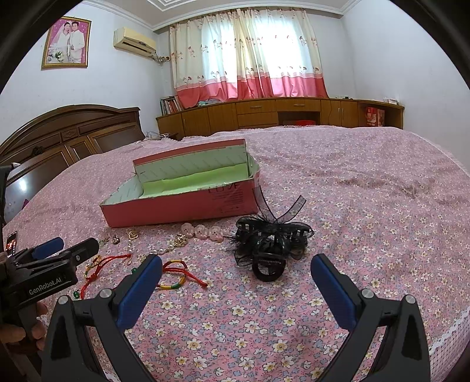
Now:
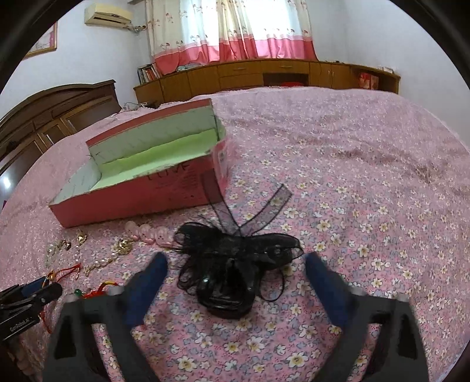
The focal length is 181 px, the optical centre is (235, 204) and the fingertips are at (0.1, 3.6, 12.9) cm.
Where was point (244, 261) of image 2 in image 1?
[280, 236]
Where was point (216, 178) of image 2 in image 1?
[255, 196]
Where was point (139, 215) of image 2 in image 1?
[190, 220]
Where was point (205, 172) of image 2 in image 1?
[249, 191]
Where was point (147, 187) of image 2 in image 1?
[206, 197]
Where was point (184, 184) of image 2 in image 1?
[233, 198]
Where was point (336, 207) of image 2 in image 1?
[335, 215]
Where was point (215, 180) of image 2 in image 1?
[254, 198]
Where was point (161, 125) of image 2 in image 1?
[202, 156]
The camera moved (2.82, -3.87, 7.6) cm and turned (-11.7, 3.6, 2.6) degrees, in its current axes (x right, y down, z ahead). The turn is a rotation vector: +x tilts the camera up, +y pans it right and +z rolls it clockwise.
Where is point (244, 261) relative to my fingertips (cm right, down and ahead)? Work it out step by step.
Same point in image 1: (280, 236)
Lens distortion: small
Without the rotation = (280, 236) rotated by (11.7, -3.6, -2.6) degrees = (268, 197)
Disparity in y = 197 − 261 = -64 px
Pixels from centre = 197 − 204 = -7 px
Depth = (focal length × move down − pixels from centre × move ahead) ÷ disparity = (181 × (-3.87) − (-7) × 7.6) ÷ (-64) = (-700.47 − (-53.2)) ÷ (-64) = -647.27 ÷ (-64) = 10.1 cm
Right of the camera = (x − centre x) × depth ÷ focal length = (244 − 235) × 10.1 ÷ 181 = 0.5 cm
Down from the camera = (y − centre y) × depth ÷ focal length = (261 − 204) × 10.1 ÷ 181 = 3.2 cm
From the fingertips = (right, down, depth) − fingertips = (0.5, 3.2, 10.1) − (0.1, 3.6, 12.9) = (0.4, -0.4, -2.8) cm
If I closed now, would that point be between the fingertips? maybe
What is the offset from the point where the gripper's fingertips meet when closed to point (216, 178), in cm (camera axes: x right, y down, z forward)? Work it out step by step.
Same point in image 1: (255, 196)
Lens distortion: small
Without the rotation = (255, 196) rotated by (11.7, -3.6, -2.6) degrees = (243, 158)
Disparity in x = 243 − 216 = 27 px
Pixels from centre = 243 − 235 = 8 px
Depth = (focal length × move right − pixels from centre × move ahead) ÷ disparity = (181 × 2.82 − 8 × 7.6) ÷ 27 = (510.42 − 60.8) ÷ 27 = 449.62 ÷ 27 = 16.7 cm
Right of the camera = (x − centre x) × depth ÷ focal length = (216 − 235) × 16.7 ÷ 181 = -1.8 cm
Down from the camera = (y − centre y) × depth ÷ focal length = (178 − 204) × 16.7 ÷ 181 = -2.4 cm
From the fingertips = (right, down, depth) − fingertips = (-1.8, -2.4, 16.7) − (0.1, 3.6, 12.9) = (-1.9, -6.0, 3.8) cm
If I closed now, would that point be between the fingertips? no
